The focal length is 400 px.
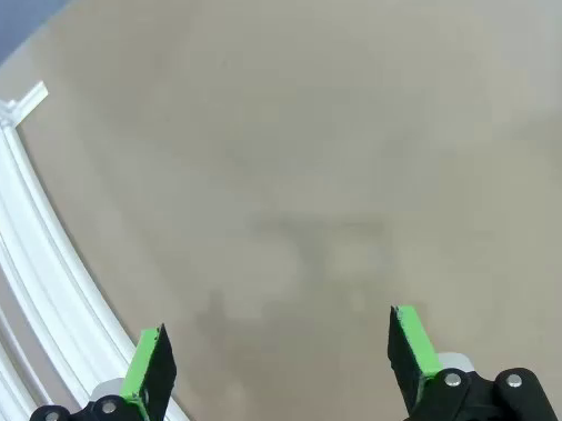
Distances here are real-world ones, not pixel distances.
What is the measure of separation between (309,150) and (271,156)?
2.4 cm

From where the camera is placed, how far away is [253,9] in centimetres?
26.9

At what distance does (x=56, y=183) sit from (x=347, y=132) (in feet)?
0.702

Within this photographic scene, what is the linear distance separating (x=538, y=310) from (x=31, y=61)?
1.439 feet

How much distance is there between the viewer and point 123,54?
0.277m

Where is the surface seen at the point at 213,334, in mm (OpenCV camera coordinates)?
(-42, 79, 247)

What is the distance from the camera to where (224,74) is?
0.872ft

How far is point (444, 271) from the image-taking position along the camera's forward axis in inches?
9.29

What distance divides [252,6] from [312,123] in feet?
0.340

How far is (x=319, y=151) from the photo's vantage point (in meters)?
0.253

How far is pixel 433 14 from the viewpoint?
0.255m

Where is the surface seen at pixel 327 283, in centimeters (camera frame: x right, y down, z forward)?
(2.8, 4.5, 24.3)

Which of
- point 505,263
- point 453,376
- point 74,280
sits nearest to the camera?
point 453,376

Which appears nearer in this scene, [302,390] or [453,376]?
[453,376]

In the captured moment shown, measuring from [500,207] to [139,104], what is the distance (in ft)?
0.843

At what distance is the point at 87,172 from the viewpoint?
269mm

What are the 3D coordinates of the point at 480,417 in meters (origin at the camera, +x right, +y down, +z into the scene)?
(0.051, 0.052, 0.084)

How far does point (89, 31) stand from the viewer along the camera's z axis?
28.4 cm

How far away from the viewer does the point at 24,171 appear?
10.60 inches

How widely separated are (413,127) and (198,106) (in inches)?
5.68

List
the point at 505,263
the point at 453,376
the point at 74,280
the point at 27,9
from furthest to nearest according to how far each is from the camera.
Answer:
the point at 27,9, the point at 74,280, the point at 505,263, the point at 453,376

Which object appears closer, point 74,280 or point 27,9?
point 74,280

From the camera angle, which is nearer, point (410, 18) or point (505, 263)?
point (505, 263)
